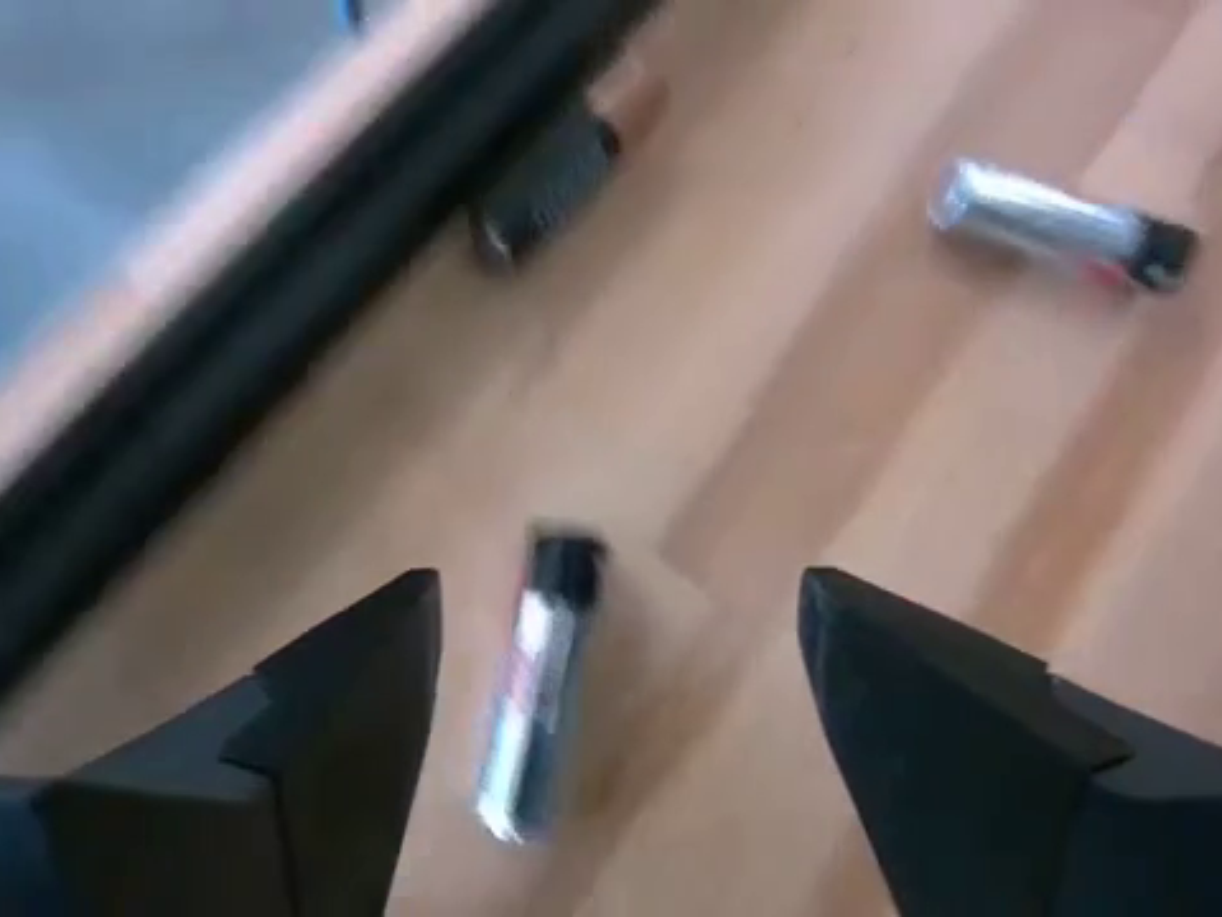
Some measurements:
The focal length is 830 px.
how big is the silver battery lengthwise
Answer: 4.9 cm
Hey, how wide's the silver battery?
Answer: 1.2 cm
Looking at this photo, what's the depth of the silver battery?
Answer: 13.3 cm
